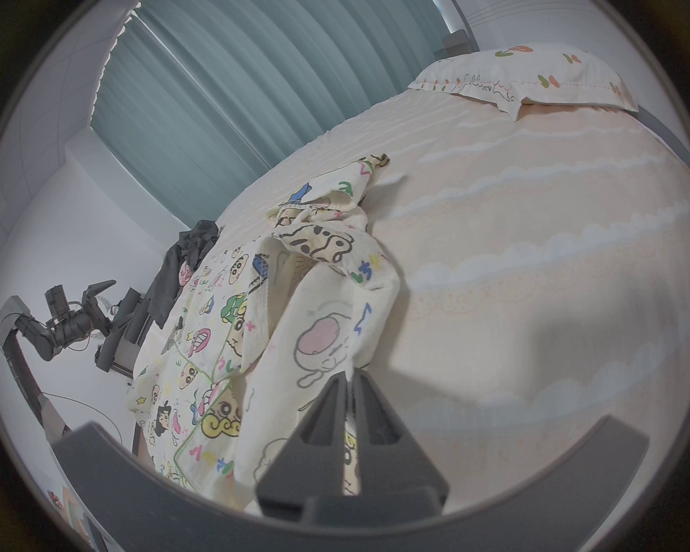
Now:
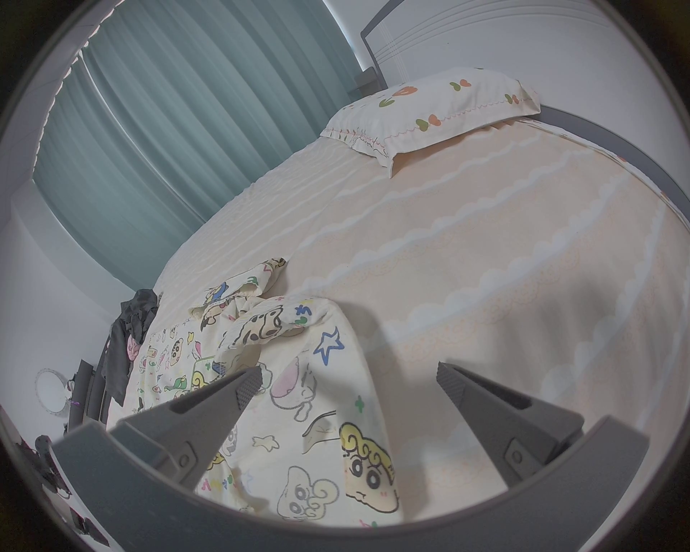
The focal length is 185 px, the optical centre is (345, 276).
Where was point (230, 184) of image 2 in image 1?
[302, 134]
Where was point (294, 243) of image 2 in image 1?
[409, 161]
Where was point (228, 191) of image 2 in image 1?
[298, 141]
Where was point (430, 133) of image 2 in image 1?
[551, 91]
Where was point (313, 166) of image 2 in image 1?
[408, 109]
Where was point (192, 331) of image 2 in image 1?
[261, 244]
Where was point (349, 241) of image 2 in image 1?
[489, 159]
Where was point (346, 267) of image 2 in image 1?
[495, 180]
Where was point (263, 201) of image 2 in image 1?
[349, 139]
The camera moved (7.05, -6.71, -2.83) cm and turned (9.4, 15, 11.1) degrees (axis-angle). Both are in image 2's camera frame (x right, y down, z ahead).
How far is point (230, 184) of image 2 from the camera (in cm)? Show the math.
Same point in image 1: (302, 134)
Lens distortion: too large to triangulate
Depth: about 120.8 cm
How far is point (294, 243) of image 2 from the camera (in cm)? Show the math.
Same point in image 1: (409, 161)
Lens distortion: too large to triangulate
Depth: about 26.2 cm
